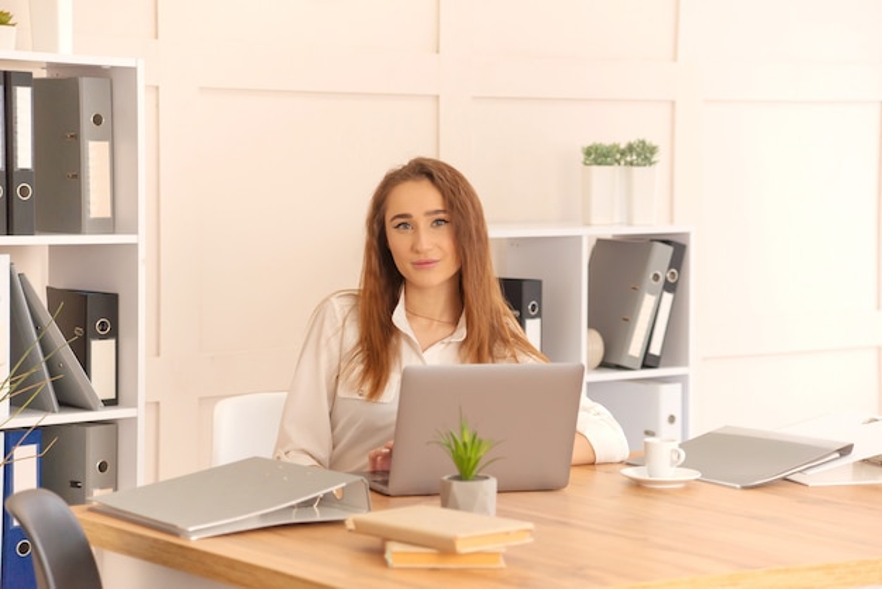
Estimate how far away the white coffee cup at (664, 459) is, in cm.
267.6
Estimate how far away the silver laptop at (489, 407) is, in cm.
252.9
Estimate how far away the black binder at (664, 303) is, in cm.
434.4
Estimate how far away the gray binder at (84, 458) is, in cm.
349.4
